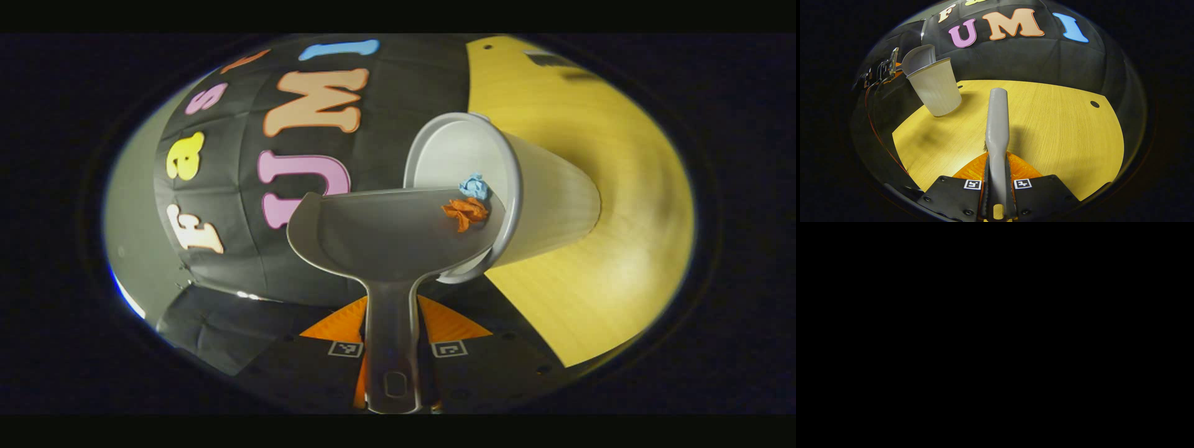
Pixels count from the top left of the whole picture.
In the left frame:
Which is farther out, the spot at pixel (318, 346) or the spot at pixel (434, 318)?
The spot at pixel (434, 318) is more distant.

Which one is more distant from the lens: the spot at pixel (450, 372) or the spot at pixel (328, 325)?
The spot at pixel (328, 325), I'd say.

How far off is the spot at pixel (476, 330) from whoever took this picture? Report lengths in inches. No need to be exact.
It's roughly 3 inches from the lens.

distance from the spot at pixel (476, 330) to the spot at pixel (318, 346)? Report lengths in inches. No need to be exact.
3 inches or so.

